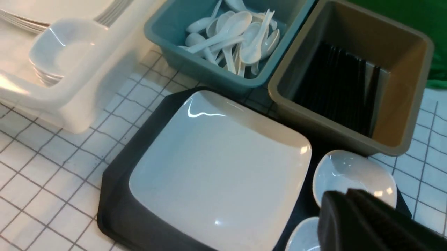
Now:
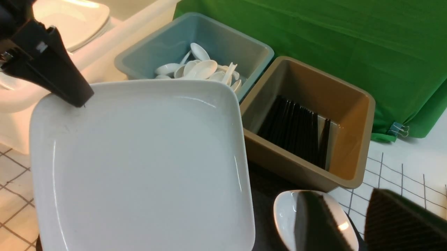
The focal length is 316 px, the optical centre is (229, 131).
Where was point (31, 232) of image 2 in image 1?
[90, 207]
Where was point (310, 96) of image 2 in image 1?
[358, 41]
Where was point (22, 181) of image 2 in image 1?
[76, 160]
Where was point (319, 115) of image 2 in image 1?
[367, 62]
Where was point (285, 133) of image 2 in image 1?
[327, 87]
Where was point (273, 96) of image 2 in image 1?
[315, 44]
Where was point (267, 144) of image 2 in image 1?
[306, 113]
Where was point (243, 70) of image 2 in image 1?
[282, 15]
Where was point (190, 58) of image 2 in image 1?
[222, 6]
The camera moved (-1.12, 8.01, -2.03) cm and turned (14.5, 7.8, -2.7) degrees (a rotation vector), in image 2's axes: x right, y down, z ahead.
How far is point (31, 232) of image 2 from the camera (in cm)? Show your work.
Same point in image 1: (90, 207)
Lens distortion: small
With the camera's turn undone = (90, 207) rotated by (-14.5, -7.8, 2.7) degrees = (10, 300)
Shift in y = 300 - 232 = 68 px
Pixels from centre = 300 - 131 = 169 px
Depth = (focal length × move down - pixels from centre × move ahead) / shift = (316 × 8.01 - 169 × (-2.03)) / 68 = (2531.16 - (-343.07)) / 68 = 2874.23 / 68 = 42.3 cm
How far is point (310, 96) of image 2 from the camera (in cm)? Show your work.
Same point in image 1: (358, 41)
Lens distortion: small
With the camera's turn undone = (358, 41) rotated by (-14.5, -7.8, 2.7) degrees = (308, 130)
Shift in y = 130 - 96 = 34 px
Pixels from centre = 130 - 131 = -1 px
Depth = (focal length × move down - pixels from centre × move ahead) / shift = (316 × 8.01 - (-1) × (-2.03)) / 34 = (2531.16 - 2.03) / 34 = 2529.13 / 34 = 74.4 cm
